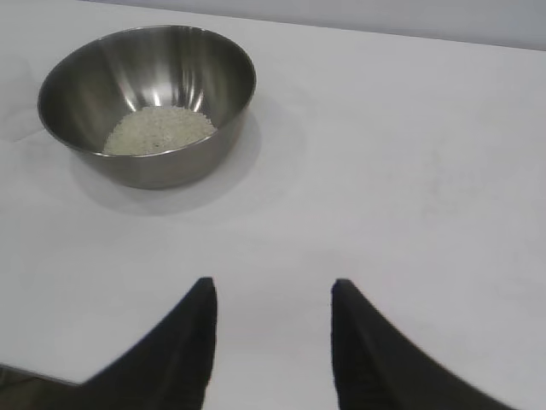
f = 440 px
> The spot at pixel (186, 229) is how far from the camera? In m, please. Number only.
0.384
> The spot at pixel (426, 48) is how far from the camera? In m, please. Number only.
0.566
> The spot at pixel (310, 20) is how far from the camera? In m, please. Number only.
0.639
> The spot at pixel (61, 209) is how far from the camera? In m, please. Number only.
0.400
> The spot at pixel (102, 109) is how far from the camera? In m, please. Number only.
0.447
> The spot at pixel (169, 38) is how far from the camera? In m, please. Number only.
0.462
